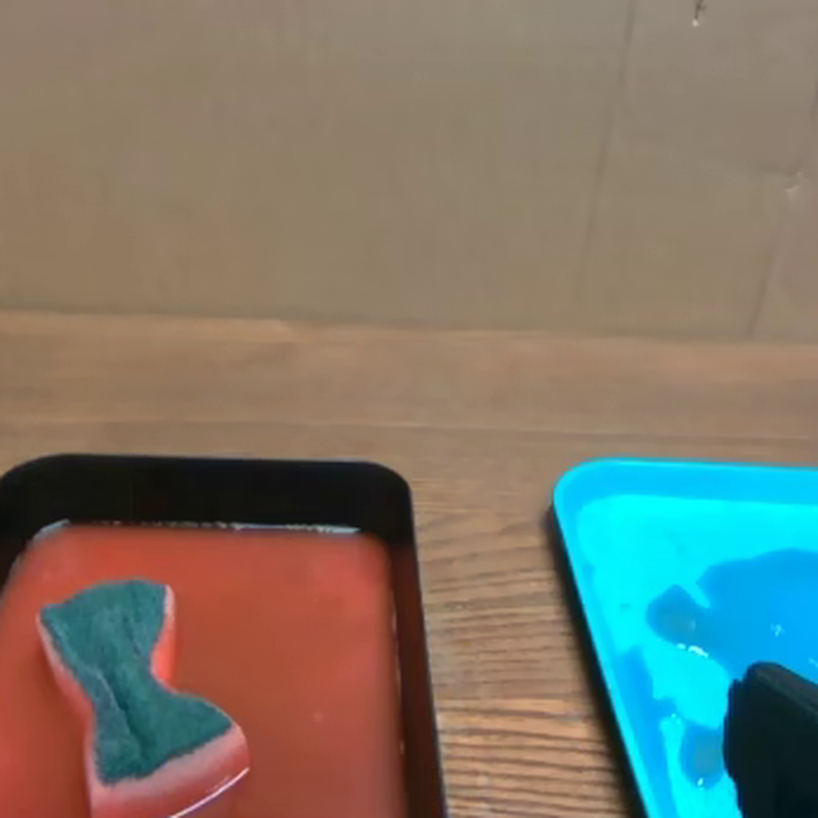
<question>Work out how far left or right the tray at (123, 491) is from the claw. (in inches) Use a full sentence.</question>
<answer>Lining my fingers up with the tray at (123, 491) takes a sideways move of 4.4 in to the left.</answer>
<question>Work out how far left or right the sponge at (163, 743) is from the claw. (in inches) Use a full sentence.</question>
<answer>Lining my fingers up with the sponge at (163, 743) takes a sideways move of 2.4 in to the left.</answer>
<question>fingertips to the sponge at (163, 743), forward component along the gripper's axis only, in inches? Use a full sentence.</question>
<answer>Ignoring sideways offset, the sponge at (163, 743) is ahead of the fingertips along the approach axis by 4.0 in.</answer>
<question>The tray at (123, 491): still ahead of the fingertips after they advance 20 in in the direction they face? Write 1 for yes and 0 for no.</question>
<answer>0</answer>
